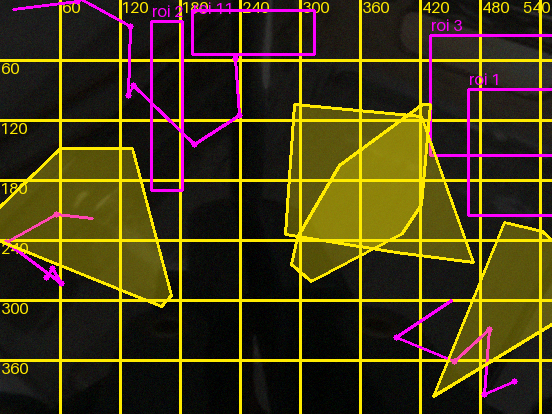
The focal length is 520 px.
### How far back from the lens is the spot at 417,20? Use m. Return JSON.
{"estimate_m": 0.294}

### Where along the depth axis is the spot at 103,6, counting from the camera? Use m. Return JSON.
{"estimate_m": 0.385}

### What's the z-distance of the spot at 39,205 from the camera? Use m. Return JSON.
{"estimate_m": 0.218}

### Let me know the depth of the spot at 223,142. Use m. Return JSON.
{"estimate_m": 0.272}

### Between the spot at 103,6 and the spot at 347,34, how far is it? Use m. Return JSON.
{"estimate_m": 0.192}

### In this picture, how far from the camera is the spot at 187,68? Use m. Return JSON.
{"estimate_m": 0.265}

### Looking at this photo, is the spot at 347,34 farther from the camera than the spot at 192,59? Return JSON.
{"estimate": true}

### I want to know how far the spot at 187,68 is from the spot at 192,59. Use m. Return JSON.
{"estimate_m": 0.006}

